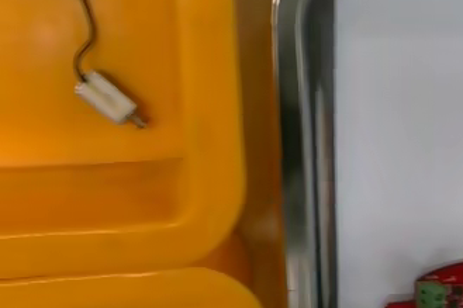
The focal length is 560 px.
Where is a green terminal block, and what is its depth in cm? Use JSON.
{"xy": [429, 298], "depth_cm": 25.4}
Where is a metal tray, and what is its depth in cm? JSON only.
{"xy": [303, 4], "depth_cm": 19.8}
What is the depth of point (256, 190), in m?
0.24
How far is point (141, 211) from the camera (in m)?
0.18
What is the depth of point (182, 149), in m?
0.23
